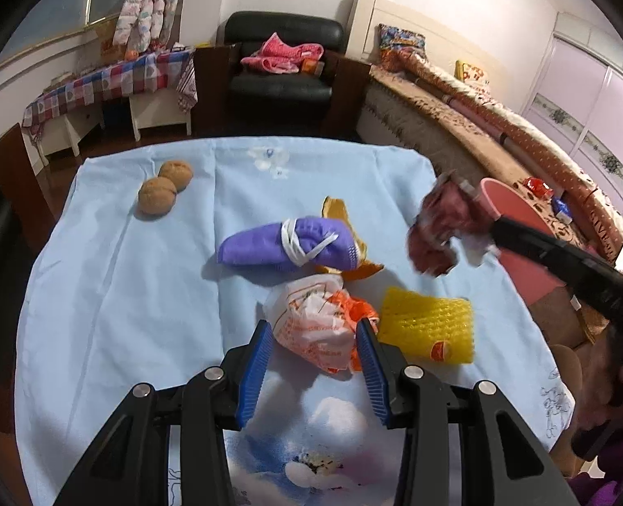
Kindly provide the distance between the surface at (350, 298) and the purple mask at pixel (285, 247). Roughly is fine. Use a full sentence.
A straight line from the surface at (350, 298) to the purple mask at pixel (285, 247) would be 0.06 meters long.
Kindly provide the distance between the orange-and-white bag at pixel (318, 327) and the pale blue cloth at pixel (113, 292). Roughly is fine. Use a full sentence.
A straight line from the orange-and-white bag at pixel (318, 327) to the pale blue cloth at pixel (113, 292) would be 0.16 meters long.
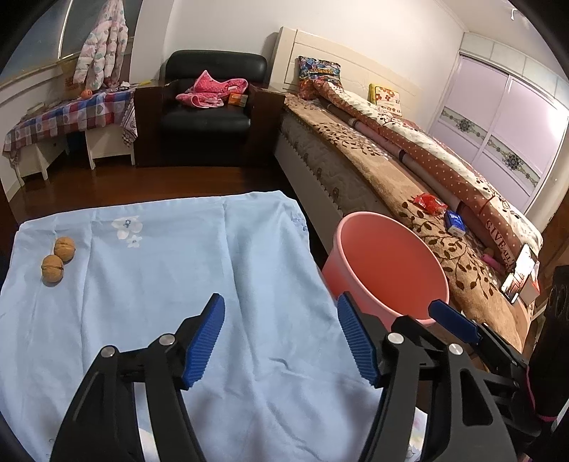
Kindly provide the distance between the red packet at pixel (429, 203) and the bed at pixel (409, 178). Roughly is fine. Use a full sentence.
A straight line from the red packet at pixel (429, 203) to the bed at pixel (409, 178) would be 0.19 meters long.
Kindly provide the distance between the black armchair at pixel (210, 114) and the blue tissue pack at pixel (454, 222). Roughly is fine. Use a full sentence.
A straight line from the black armchair at pixel (210, 114) to the blue tissue pack at pixel (454, 222) would be 1.32 meters long.
